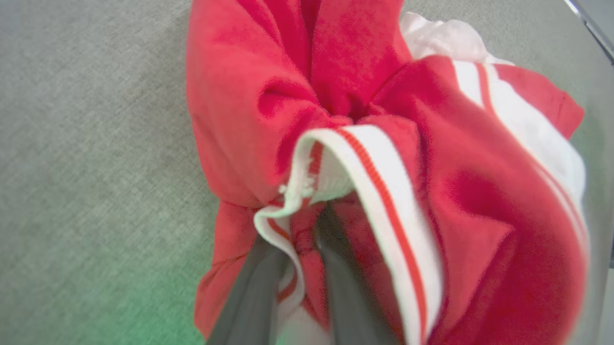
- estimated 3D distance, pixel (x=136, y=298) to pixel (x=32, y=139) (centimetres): 9.1
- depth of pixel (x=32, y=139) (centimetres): 10.6
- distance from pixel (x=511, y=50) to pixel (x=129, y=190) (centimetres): 31.1
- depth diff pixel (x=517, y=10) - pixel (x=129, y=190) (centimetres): 13.1
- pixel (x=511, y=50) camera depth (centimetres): 21.2
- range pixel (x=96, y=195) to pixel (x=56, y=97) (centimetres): 5.9
